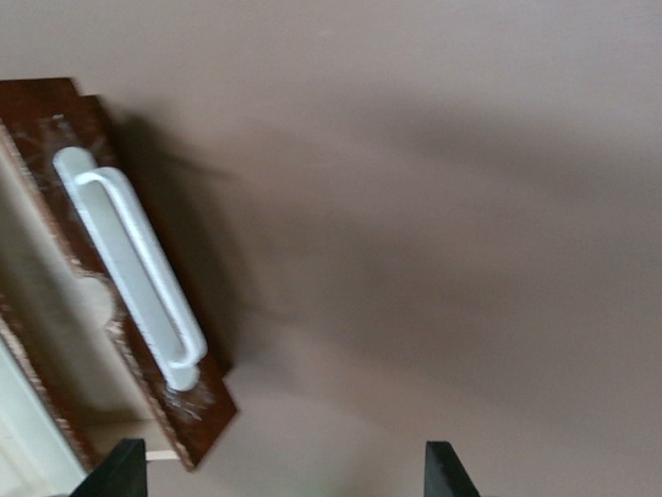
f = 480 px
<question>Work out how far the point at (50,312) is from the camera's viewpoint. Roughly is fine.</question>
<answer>44 centimetres.</answer>
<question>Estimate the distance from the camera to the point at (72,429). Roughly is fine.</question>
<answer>42 centimetres.</answer>
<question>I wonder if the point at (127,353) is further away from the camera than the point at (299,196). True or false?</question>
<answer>False.</answer>
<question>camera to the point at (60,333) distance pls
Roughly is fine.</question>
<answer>45 centimetres.</answer>
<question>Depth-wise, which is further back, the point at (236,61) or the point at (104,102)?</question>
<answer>The point at (104,102).</answer>
